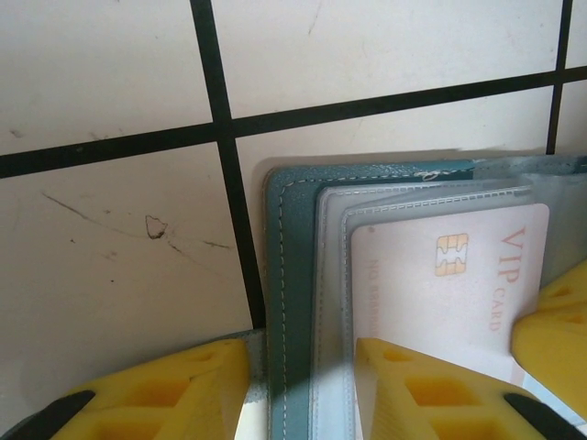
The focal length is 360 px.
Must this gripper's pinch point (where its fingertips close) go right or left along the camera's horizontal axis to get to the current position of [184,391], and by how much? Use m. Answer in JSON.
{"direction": "left", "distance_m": 0.021}

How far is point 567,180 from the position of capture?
108 mm

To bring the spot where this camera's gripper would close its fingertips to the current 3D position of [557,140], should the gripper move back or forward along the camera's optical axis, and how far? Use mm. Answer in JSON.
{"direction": "forward", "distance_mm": 19}

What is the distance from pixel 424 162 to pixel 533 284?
4.9 centimetres

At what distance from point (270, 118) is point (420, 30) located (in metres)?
0.04

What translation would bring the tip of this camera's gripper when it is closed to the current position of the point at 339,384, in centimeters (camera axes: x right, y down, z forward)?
(1.2, 1.0, 0.5)

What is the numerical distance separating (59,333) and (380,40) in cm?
9.5

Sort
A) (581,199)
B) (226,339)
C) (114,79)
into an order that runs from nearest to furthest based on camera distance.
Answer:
1. (114,79)
2. (226,339)
3. (581,199)

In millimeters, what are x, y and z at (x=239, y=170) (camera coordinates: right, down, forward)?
(-11, -11, 80)

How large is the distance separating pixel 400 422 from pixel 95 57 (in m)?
0.08

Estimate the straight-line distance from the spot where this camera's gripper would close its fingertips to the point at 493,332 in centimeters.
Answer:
5.8

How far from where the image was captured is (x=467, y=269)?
0.316ft

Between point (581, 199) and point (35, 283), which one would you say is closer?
point (35, 283)

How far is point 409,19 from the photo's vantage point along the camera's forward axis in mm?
84

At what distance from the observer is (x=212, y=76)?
7.2 centimetres

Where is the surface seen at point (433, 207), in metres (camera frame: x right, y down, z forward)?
(0.035, -0.004, 0.091)

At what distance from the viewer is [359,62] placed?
0.08 metres

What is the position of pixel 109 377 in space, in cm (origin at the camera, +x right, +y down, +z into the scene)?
(-3.5, 3.0, 6.9)

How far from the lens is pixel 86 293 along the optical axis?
0.248ft

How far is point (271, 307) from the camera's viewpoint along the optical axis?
0.290 ft

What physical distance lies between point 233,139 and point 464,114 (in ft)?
0.21

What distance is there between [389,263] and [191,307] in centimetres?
4.9

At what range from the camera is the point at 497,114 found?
101mm

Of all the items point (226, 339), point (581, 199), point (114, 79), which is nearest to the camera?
point (114, 79)

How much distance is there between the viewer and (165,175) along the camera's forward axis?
0.07 metres

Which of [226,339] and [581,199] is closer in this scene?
[226,339]
